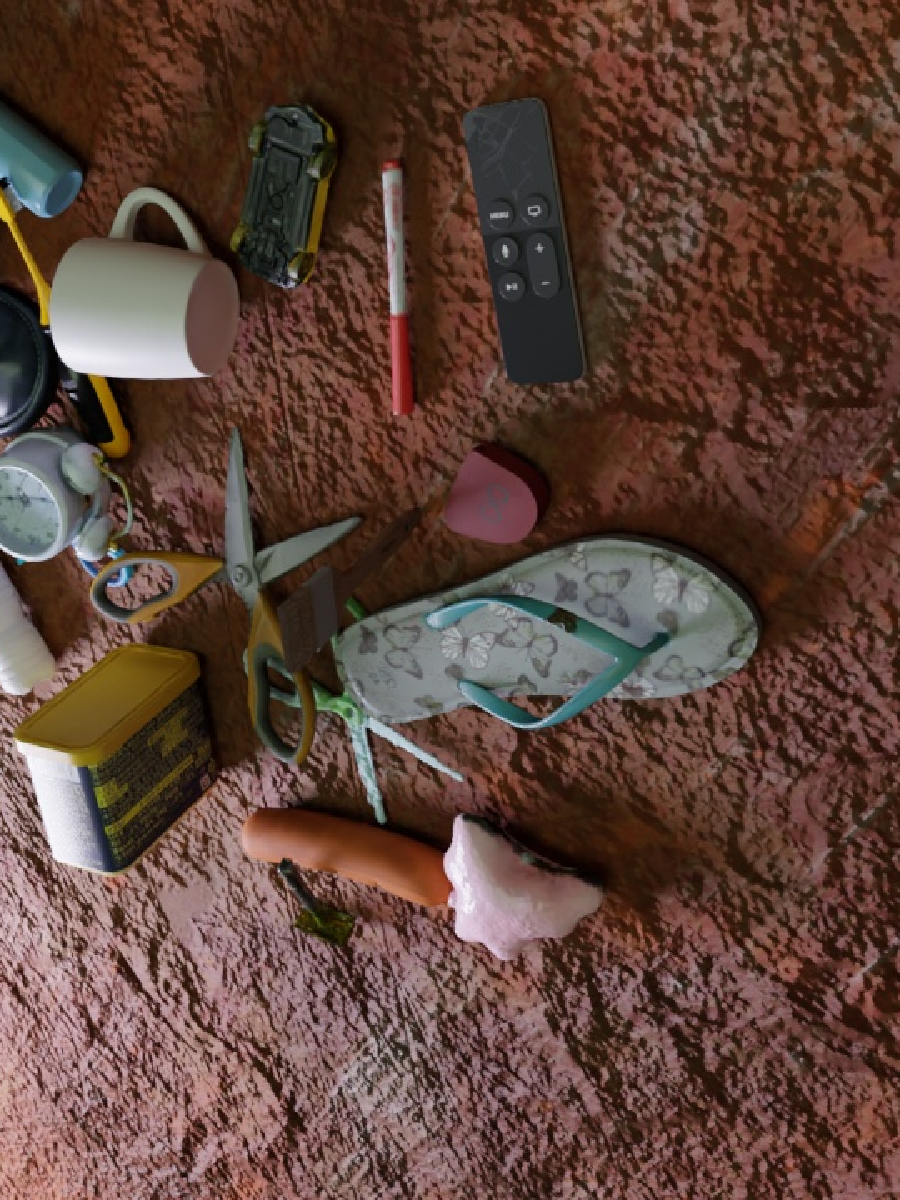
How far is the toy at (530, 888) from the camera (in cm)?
96.5
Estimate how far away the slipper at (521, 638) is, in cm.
87.4
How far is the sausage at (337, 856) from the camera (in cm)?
104.1
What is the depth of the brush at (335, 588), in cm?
86.3
